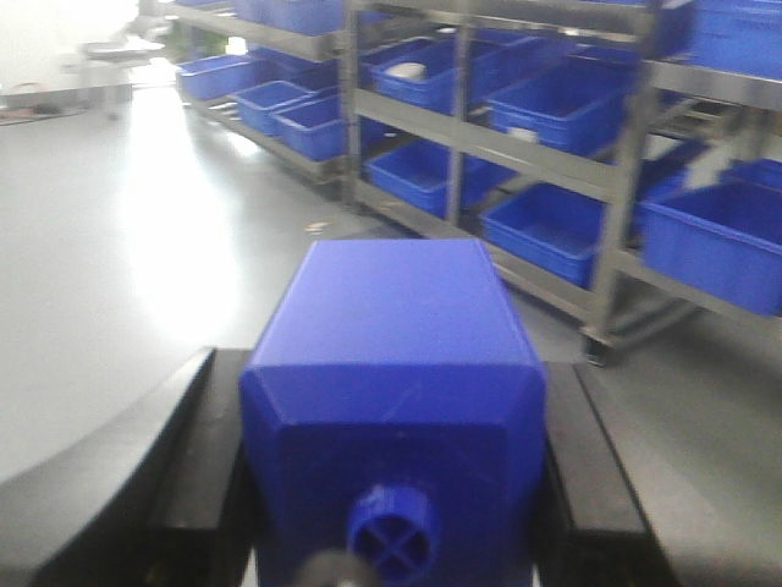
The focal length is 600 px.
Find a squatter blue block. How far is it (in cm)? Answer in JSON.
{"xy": [395, 384], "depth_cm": 8.3}
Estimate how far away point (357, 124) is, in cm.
255.6
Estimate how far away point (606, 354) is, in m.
1.776
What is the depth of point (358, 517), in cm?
8.0
